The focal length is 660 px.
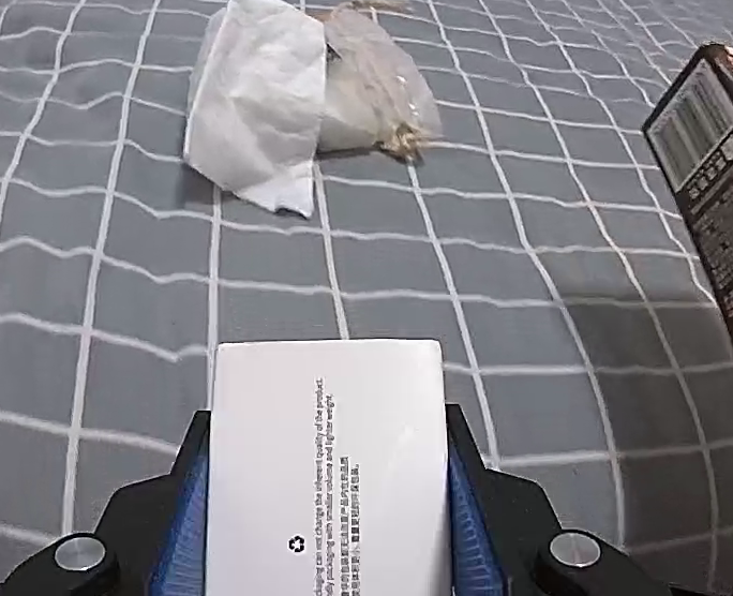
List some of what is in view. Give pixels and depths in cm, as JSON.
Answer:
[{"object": "white cardboard box", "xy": [332, 537], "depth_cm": 9.8}]

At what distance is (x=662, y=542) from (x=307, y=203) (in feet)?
0.700

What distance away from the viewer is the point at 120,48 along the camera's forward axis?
1.125 feet

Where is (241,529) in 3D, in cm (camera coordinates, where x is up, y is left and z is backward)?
(-3.6, 1.9, -9.8)

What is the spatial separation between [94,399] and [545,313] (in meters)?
0.184

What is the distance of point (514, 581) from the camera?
0.077m

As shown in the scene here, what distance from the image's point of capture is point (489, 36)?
45.7 centimetres

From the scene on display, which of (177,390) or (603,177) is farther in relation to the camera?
(603,177)

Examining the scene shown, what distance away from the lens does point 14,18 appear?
34.8 cm

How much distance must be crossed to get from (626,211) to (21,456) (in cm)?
31.9

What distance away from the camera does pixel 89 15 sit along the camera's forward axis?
0.363 meters

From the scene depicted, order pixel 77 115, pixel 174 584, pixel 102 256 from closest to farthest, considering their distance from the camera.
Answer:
pixel 174 584
pixel 102 256
pixel 77 115

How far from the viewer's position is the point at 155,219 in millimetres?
267

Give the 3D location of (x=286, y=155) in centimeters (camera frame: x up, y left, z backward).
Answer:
(6.7, 3.7, -30.4)

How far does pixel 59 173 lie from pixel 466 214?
0.193 meters

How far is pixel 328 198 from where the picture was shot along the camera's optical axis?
0.307m

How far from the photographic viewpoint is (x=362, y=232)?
29.7 cm

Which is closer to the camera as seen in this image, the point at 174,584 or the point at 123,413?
the point at 174,584
